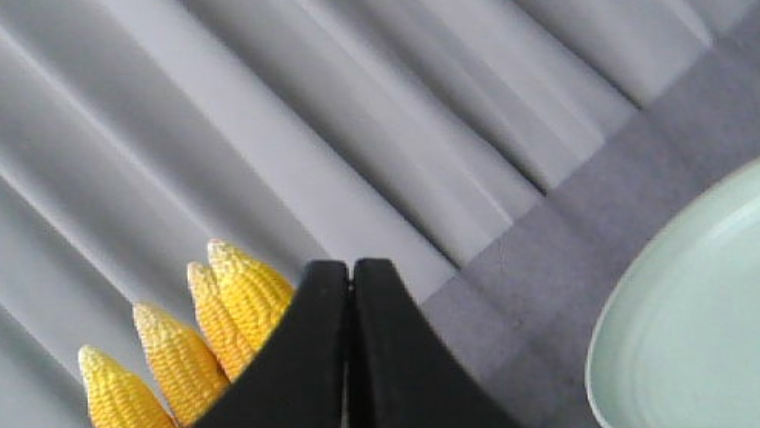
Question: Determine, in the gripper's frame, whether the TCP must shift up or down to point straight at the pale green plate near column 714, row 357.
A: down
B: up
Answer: A: down

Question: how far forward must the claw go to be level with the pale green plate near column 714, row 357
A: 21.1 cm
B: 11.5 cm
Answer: A: 21.1 cm

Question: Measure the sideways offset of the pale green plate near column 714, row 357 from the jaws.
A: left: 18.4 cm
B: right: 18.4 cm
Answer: B: right: 18.4 cm

